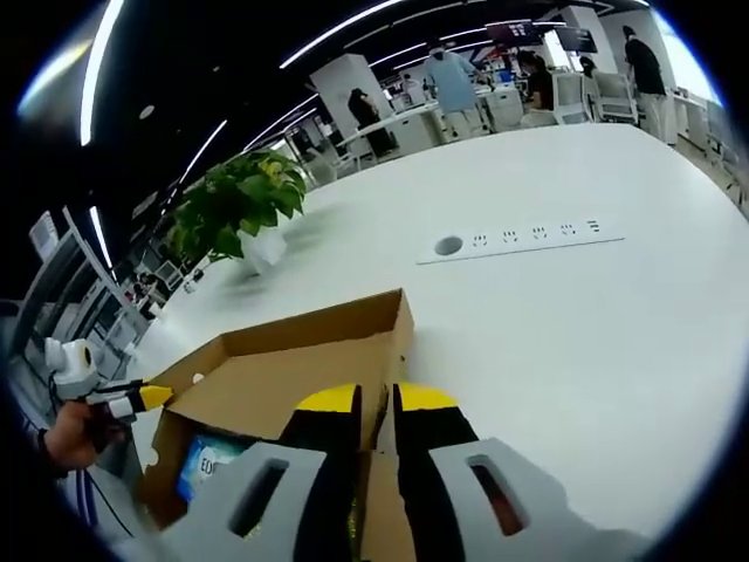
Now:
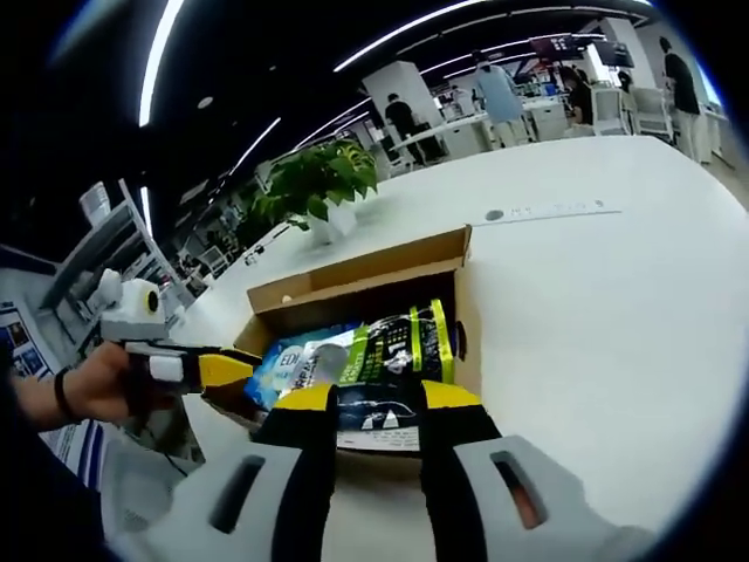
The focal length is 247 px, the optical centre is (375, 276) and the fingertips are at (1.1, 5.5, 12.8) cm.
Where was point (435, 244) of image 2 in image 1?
[365, 310]
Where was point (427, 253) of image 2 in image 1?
[351, 323]
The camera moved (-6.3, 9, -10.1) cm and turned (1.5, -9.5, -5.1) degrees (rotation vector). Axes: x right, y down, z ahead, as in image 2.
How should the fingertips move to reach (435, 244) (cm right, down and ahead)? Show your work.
Same point in image 1: (365, 310)
Lens distortion: small
Without the rotation = (365, 310) rotated by (-1.5, 9.5, 5.1) degrees = (403, 318)
Parallax in y = 318 - 244 = 74 px
Pixels from centre = 318 - 276 = 42 px
Depth = (focal length · move down - pixels from centre · move ahead) / parallax = (247 · 9 - 42 · (-10.1)) / 74 = (2223 - (-424.2)) / 74 = 2647.2 / 74 = 35.8 cm
Right of the camera ≈ 8.9 cm
Down from the camera ≈ -4.8 cm
Offset = (right, down, depth) - fingertips = (8.9, -4.8, 35.8) - (1.1, 5.5, 12.8) = (7.8, -10.3, 23.0) cm
Is that point where the fingertips would close? no
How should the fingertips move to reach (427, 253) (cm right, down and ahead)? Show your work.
Same point in image 1: (351, 323)
Lens distortion: small
Without the rotation = (351, 323) rotated by (-1.5, 9.5, 5.1) degrees = (388, 329)
Parallax in y = 329 - 253 = 76 px
Pixels from centre = 329 - 276 = 53 px
Depth = (focal length · move down - pixels from centre · move ahead) / parallax = (247 · 9 - 53 · (-10.1)) / 76 = (2223 - (-535.3)) / 76 = 2758.3 / 76 = 36.3 cm
Right of the camera ≈ 7.8 cm
Down from the camera ≈ -3.5 cm
Offset = (right, down, depth) - fingertips = (7.8, -3.5, 36.3) - (1.1, 5.5, 12.8) = (6.7, -9.0, 23.5) cm
Is that point where the fingertips would close? no
